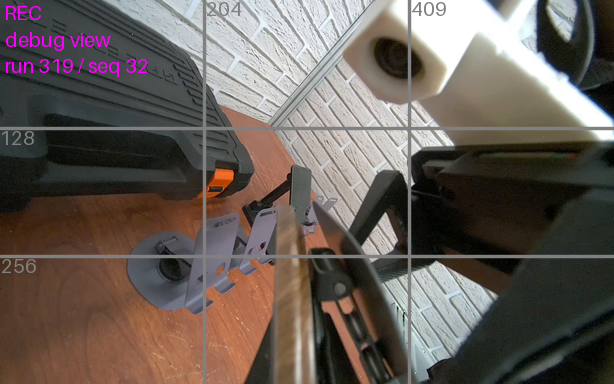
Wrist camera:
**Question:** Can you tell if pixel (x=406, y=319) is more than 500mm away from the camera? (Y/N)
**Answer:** Y

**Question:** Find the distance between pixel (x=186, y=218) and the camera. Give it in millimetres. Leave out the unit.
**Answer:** 292

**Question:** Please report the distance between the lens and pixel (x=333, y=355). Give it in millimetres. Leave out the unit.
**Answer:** 67

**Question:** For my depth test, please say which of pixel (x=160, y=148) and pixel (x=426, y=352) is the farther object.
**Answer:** pixel (x=426, y=352)

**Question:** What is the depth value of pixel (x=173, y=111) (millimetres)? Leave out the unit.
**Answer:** 270

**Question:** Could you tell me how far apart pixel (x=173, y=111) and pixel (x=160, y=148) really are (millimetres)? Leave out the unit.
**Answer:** 52

